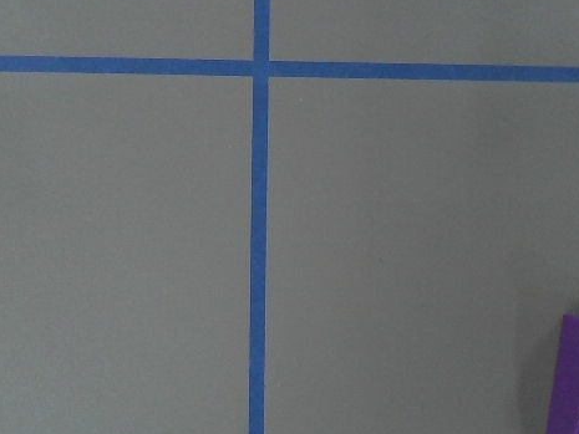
- What depth would a depth sensor at the camera report for the surface at x=141, y=335 in cm? Just the number.
= 36.4
- how far away is the surface at x=402, y=312 from the camera in this shot
Report lengths in cm. Just the number.
= 37.2
- Can you tell if the surface at x=287, y=263 is more than 50 cm away from the camera? True or false?
= false
